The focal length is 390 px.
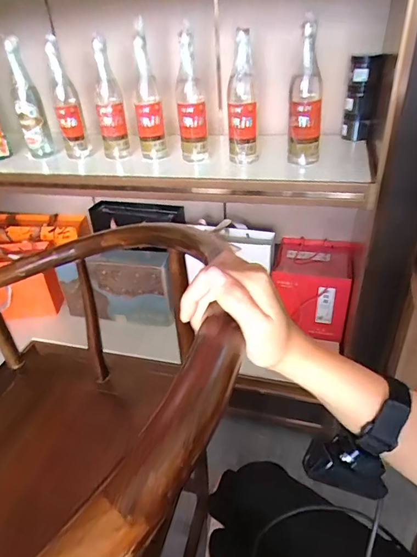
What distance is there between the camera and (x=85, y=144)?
1025 millimetres

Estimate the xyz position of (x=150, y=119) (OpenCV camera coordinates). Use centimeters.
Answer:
(-13.7, -37.3, 92.5)

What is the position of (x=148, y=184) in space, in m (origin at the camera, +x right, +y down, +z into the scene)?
(-0.135, -0.212, 0.892)

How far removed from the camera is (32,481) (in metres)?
0.804

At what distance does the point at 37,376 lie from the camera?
0.855 metres

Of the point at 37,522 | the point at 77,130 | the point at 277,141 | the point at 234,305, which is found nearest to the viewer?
the point at 234,305

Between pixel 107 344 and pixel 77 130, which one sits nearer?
pixel 77 130

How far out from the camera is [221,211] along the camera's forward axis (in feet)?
4.036

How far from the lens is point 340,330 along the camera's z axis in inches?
45.17

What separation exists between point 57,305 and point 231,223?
2.096 feet

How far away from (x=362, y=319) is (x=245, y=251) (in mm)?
389

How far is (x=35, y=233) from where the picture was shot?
1372mm

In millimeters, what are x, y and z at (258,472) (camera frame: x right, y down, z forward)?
(78, 303, 614)

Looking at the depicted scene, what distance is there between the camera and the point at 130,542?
7.51 inches

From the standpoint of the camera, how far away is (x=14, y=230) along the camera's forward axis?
1.363m

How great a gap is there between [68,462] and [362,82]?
1116 mm

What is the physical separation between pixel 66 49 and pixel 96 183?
498 millimetres

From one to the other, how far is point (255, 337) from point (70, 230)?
1.180 meters

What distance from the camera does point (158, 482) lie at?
20.4cm

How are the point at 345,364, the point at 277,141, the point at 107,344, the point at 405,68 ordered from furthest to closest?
the point at 107,344
the point at 277,141
the point at 405,68
the point at 345,364

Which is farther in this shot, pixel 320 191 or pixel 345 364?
pixel 320 191

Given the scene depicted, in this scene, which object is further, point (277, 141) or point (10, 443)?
point (277, 141)

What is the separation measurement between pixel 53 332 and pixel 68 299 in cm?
15.4
